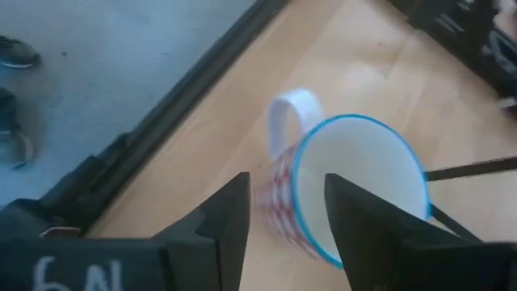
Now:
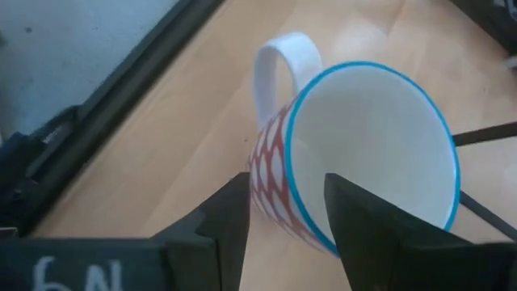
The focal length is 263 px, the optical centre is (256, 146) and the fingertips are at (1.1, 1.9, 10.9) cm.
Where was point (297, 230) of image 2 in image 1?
[301, 239]
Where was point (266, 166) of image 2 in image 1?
[277, 189]
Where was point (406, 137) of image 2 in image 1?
[389, 174]
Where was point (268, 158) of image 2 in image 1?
[279, 184]
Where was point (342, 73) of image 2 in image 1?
[337, 123]
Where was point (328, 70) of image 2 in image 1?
[326, 121]
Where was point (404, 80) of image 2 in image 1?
[387, 129]
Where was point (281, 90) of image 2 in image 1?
[290, 133]
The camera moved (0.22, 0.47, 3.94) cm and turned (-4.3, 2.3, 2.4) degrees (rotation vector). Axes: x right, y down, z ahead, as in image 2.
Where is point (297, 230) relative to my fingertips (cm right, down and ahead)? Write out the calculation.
Same point in image 1: (301, 239)
Lens distortion: small, but the parallax is too slight for a reliable depth
Depth ≈ 10.7 cm
Right of the camera = (x - centre x) × depth / focal length = (297 - 256) × 10.7 / 263 = 1.7 cm
Down from the camera = (y - centre y) × depth / focal length = (230 - 146) × 10.7 / 263 = 3.4 cm
Offset = (right, down, depth) - fingertips = (1.7, 3.4, 10.7) - (1.1, 1.9, 10.9) = (0.6, 1.5, -0.2) cm
Between the fingers? maybe
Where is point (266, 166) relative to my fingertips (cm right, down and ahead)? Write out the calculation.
Same point in image 1: (277, 189)
Lens distortion: small
Corrected for the turn = (277, 189) rotated by (4.3, -2.3, -2.4) degrees = (268, 168)
Parallax in x = 268 - 266 = 2 px, too small to triangulate
Depth ≈ 11.4 cm
Right of the camera = (x - centre x) × depth / focal length = (266 - 256) × 11.4 / 263 = 0.4 cm
Down from the camera = (y - centre y) × depth / focal length = (166 - 146) × 11.4 / 263 = 0.9 cm
Offset = (right, down, depth) - fingertips = (0.4, 0.9, 11.4) - (1.1, 1.9, 10.9) = (-0.7, -1.0, 0.5) cm
Between the fingers? maybe
